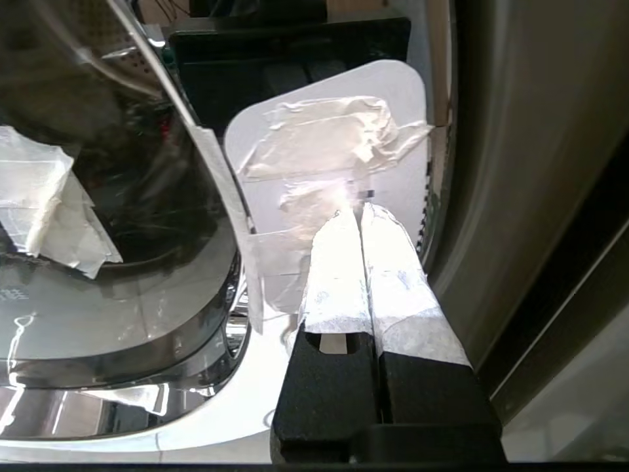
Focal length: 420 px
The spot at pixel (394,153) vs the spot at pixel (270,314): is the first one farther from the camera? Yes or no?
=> no
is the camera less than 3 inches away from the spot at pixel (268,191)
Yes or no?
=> no
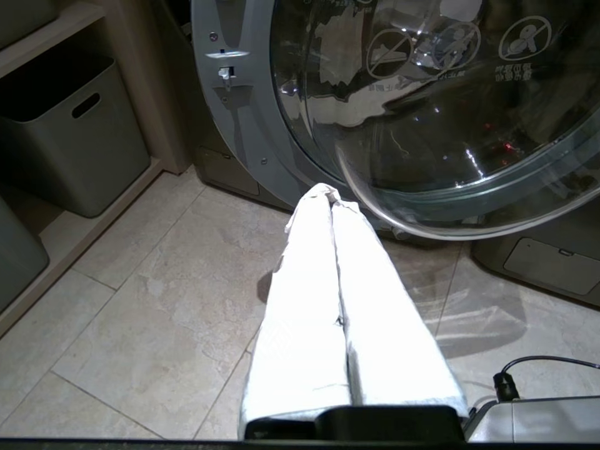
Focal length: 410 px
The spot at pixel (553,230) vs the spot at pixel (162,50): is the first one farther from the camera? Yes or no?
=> no
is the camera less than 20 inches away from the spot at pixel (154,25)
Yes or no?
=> no
